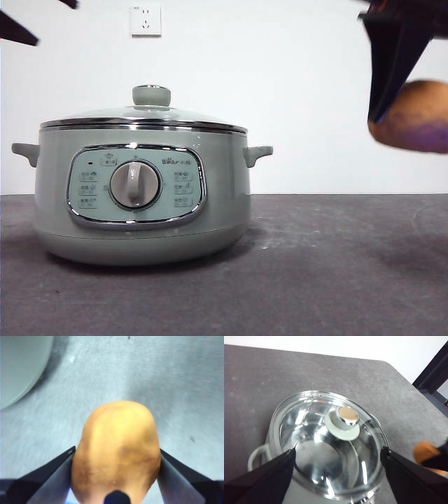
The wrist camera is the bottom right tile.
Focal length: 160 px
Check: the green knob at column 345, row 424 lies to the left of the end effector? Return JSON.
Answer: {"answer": false}
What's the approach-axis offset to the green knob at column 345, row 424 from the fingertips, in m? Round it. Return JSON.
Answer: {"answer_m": 0.13}
